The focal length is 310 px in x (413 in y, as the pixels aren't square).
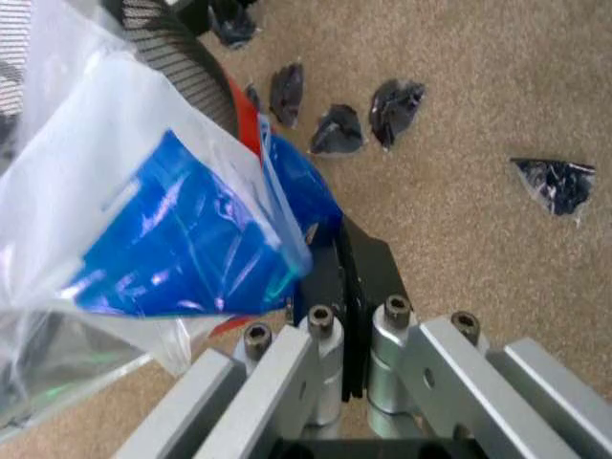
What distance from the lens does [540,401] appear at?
0.215 feet

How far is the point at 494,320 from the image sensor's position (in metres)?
0.275

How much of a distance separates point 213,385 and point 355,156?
0.305m

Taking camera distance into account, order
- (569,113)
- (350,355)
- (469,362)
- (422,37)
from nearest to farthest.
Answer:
(469,362) < (350,355) < (569,113) < (422,37)

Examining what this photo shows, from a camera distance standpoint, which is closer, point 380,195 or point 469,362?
point 469,362

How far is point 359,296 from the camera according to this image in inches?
3.88

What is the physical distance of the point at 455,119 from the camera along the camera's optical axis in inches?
12.37

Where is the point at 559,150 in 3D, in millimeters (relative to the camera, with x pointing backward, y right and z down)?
(-275, 230, -55)

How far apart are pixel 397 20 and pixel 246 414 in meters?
0.375

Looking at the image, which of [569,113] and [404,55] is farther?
[404,55]

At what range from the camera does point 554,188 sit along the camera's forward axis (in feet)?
0.890

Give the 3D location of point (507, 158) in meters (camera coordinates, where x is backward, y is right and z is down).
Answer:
(-0.291, 0.193, -0.052)

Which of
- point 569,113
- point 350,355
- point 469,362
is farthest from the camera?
point 569,113

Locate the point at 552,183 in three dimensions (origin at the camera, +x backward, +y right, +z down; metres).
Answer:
(-0.272, 0.221, -0.033)

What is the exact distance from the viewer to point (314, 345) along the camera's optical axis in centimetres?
7.9

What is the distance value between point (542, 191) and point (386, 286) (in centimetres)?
25.8

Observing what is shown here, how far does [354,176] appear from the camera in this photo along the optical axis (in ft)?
1.143

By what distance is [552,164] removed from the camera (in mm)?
273

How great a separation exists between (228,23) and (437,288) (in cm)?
36.6

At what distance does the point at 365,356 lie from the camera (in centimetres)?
9.7

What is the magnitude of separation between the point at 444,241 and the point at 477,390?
263mm

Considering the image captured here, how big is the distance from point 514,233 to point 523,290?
3.8 cm

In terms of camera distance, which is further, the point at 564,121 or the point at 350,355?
the point at 564,121
